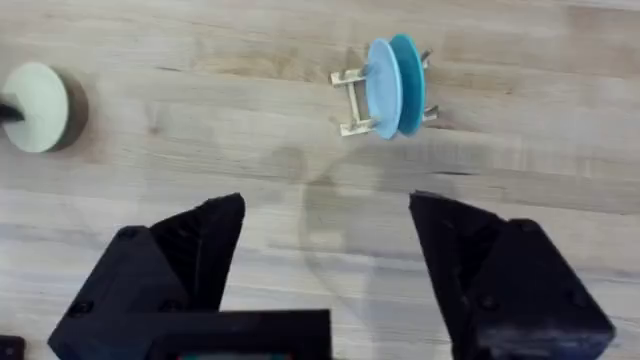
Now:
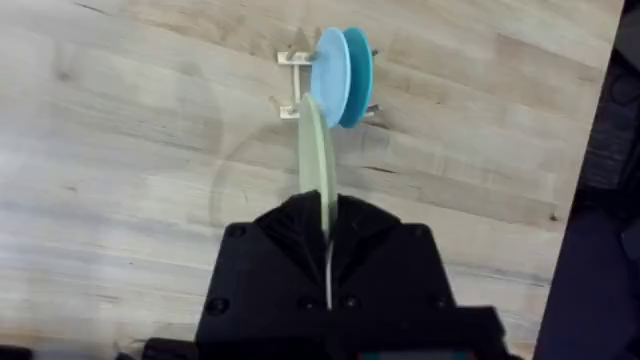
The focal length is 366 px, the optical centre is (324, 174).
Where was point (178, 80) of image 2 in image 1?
[245, 117]
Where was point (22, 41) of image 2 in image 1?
[121, 107]
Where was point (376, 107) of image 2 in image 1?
[436, 109]
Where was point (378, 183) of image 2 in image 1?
[454, 188]
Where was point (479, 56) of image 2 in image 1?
[549, 35]
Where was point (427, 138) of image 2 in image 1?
[502, 132]
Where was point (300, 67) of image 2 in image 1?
[354, 84]
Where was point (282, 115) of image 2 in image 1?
[343, 133]
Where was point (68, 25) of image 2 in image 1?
[153, 87]
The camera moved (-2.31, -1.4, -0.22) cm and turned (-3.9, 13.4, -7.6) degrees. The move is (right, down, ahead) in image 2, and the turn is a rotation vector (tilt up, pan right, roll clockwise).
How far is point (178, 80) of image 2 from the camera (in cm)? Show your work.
In image 1: (245, 117)
Lens distortion: small
With the camera's turn undone = (245, 117) rotated by (3.9, -13.4, 7.6) degrees = (158, 68)
Shift in x = 158 − 178 = -20 px
Pixels from centre = 158 − 324 = -166 px
Depth = (focal length × move right − pixels from centre × move ahead) ÷ shift = (366 × (-2.31) − (-166) × (-0.22)) ÷ (-20) = (-845.46 − 36.52) ÷ (-20) = -881.98 ÷ (-20) = 44.1 cm
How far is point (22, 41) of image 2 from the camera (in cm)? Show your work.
In image 1: (121, 107)
Lens distortion: small
With the camera's turn undone = (121, 107) rotated by (3.9, -13.4, 7.6) degrees = (0, 28)
Shift in x = 0 − 22 = -22 px
Pixels from centre = 0 − 324 = -324 px
Depth = (focal length × move right − pixels from centre × move ahead) ÷ shift = (366 × (-2.31) − (-324) × (-0.22)) ÷ (-22) = (-845.46 − 71.28) ÷ (-22) = -916.74 ÷ (-22) = 41.7 cm
